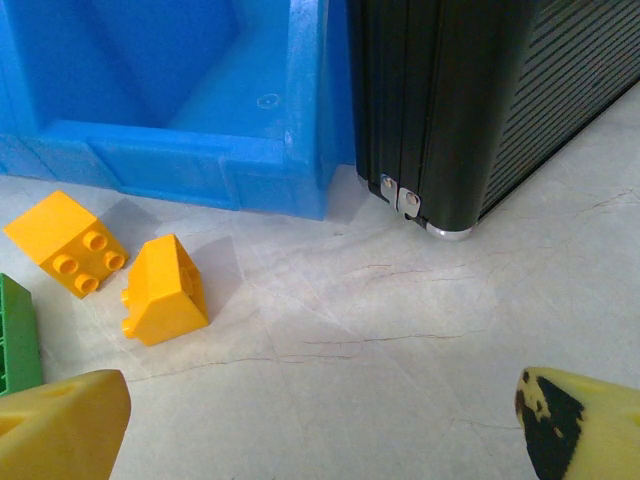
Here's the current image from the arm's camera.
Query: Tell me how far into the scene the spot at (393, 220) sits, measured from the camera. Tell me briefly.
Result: Looks like 19.8 cm.
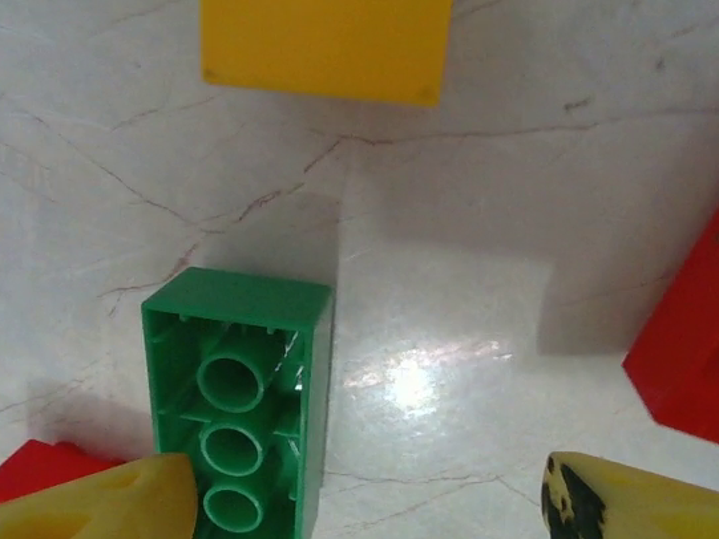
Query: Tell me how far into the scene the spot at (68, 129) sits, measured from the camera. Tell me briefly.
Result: Looks like 10.8 cm.
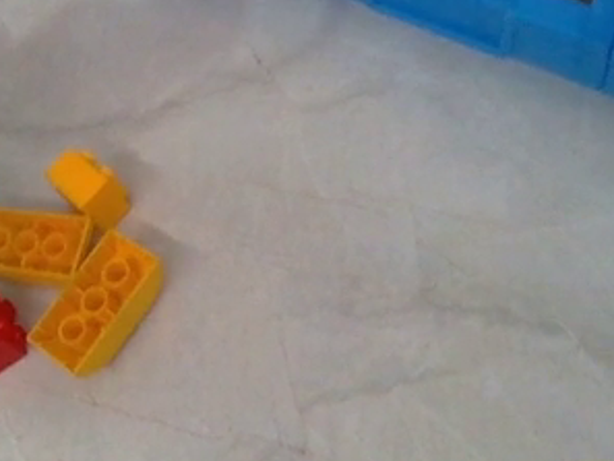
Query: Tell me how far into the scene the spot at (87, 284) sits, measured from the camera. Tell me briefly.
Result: Looks like 36.9 cm.
